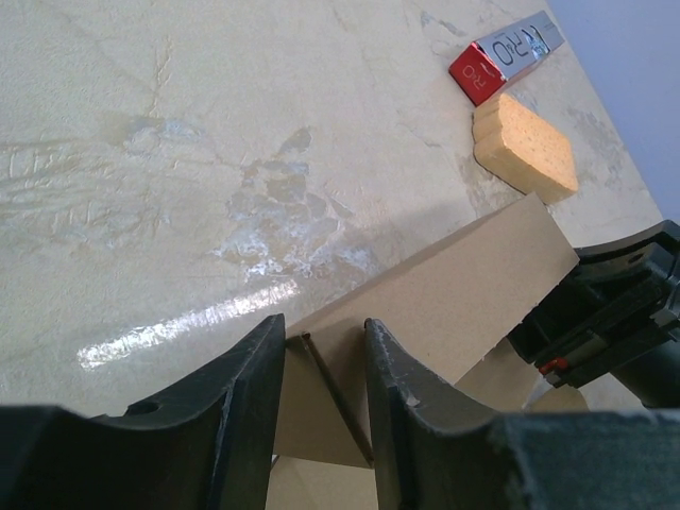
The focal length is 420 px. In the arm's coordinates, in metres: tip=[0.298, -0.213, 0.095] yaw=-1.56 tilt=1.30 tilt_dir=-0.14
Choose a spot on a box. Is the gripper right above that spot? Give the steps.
Box: at (502, 57)
Where the gripper would land: (323, 326)
Gap right in the picture ≈ 0.201 m
Gap up in the picture ≈ 0.295 m
Picture right, in the arm's axes = (cos(yaw), sin(yaw)) = (cos(-1.56), sin(-1.56)) = (0.011, -1.000)
Picture up, in the arm's axes = (-sin(yaw), cos(yaw)) = (1.000, 0.011)
Move = gap right * picture right + gap up * picture up = 0.201 * (0.011, -1.000) + 0.295 * (1.000, 0.011) = (0.297, -0.198) m
New position = tip + move = (0.298, -0.213) + (0.297, -0.198) = (0.595, -0.411) m
Distance to move = sqrt(0.297^2 + (-0.198)^2) = 0.357 m
Lined up (within 0.02 m)? 0.357 >= 0.02, so no
